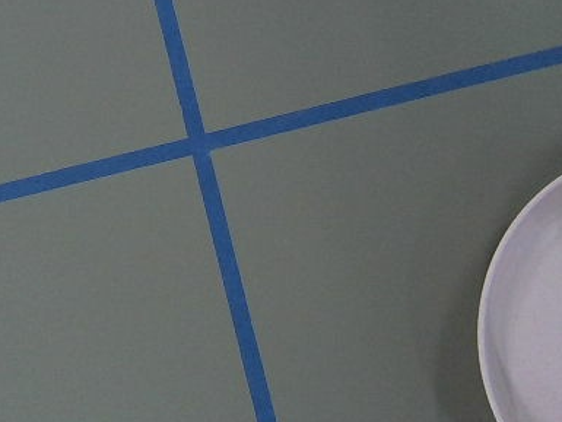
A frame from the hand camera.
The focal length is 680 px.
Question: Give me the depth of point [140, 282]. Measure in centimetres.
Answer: 37.5 cm

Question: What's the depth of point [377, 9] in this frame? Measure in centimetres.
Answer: 39.1 cm

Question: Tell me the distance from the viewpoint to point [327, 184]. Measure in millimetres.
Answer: 384 mm

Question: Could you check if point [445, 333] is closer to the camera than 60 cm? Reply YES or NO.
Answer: YES

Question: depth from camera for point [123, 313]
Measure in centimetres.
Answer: 37.4 cm

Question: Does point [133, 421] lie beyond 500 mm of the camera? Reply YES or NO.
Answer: NO

